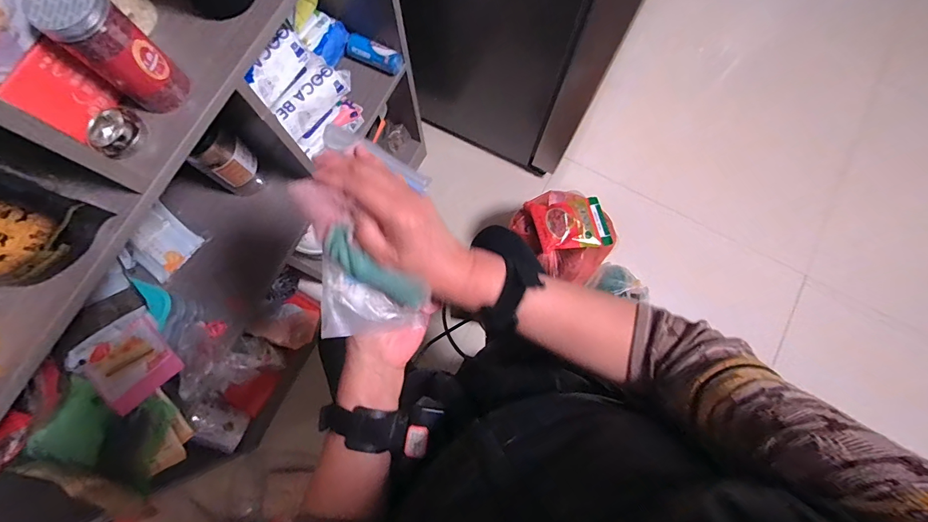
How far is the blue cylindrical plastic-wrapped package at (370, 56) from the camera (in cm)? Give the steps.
Opposite edges: (346, 42), (402, 67)
True size ≈ 12.5 cm
Size in the image = √((402 − 346)² + (67 − 42)²) = 61 px
Focal length ≈ 400 px
Distance = focal length × true size ÷ size in the image = 400 × 12.5 ÷ 61 = 82.0 cm
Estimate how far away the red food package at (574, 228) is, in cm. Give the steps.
Opposite edges: (524, 204), (614, 243)
True size ≈ 23.2 cm
Size in the image = √((614 − 524)² + (243 − 204)²) = 98 px
Distance = focal length × true size ÷ size in the image = 400 × 23.2 ÷ 98 = 94.7 cm
